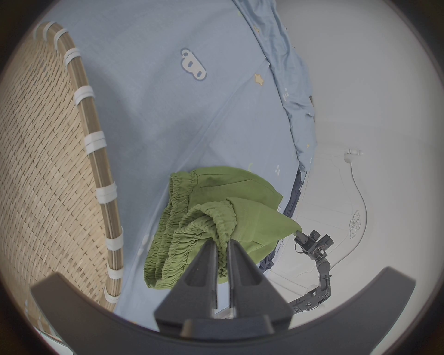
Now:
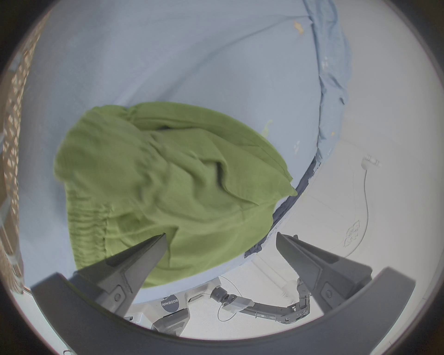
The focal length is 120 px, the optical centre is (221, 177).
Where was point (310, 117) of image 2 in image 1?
[284, 142]
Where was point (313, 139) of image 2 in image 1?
[292, 156]
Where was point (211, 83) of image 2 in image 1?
[210, 158]
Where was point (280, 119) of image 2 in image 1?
[258, 158]
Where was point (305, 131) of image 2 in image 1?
[282, 155]
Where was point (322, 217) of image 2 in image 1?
[322, 218]
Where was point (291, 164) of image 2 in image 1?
[277, 184]
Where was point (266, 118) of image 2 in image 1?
[247, 163]
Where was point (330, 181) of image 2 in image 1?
[320, 184]
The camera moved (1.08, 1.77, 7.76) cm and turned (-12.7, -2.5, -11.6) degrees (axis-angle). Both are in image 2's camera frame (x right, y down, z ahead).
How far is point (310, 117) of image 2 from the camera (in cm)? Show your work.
Same point in image 1: (284, 142)
Lens distortion: too large to triangulate
Depth ≈ 29.4 cm
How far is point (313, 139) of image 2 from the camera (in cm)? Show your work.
Same point in image 1: (292, 156)
Lens distortion: too large to triangulate
Depth ≈ 42.1 cm
